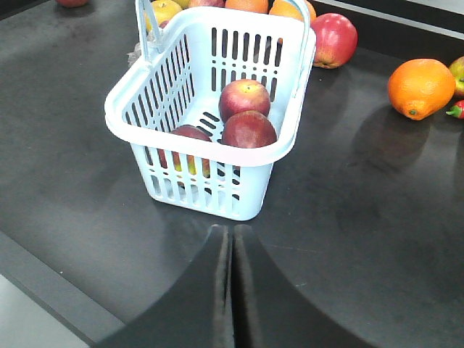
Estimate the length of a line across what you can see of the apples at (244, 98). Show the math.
Real size ≈ 7.5 cm
Edges: (219, 102), (269, 95)
Size in pixels = sqrt((269 - 219)^2 + (102 - 95)^2) = 50 px
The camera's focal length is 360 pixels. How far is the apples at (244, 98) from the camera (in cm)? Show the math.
Distance from the camera = focal length * real size / size in pixels = 360 * 7.5 / 50 = 54.0 cm
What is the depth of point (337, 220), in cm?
46.1
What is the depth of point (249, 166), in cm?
33.5
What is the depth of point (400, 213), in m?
0.474
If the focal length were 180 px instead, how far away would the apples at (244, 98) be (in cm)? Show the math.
Distance from the camera = focal length * real size / size in pixels = 180 * 7.5 / 50 = 27.0 cm
